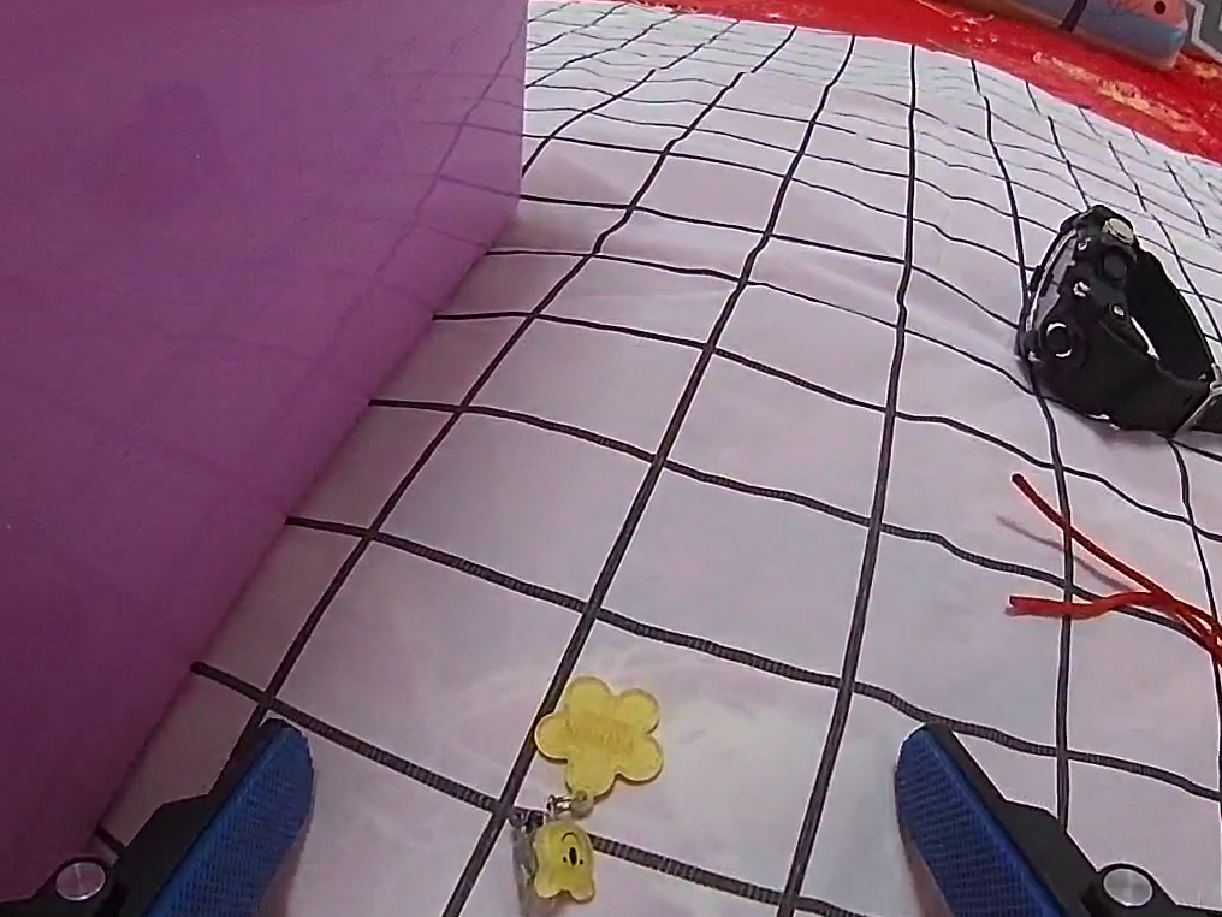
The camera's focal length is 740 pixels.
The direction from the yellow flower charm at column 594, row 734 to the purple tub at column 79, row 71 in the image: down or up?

up

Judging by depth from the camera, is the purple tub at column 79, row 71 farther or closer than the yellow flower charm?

closer

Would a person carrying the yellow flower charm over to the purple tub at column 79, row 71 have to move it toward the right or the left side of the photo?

left

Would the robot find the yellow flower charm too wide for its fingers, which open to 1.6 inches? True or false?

False

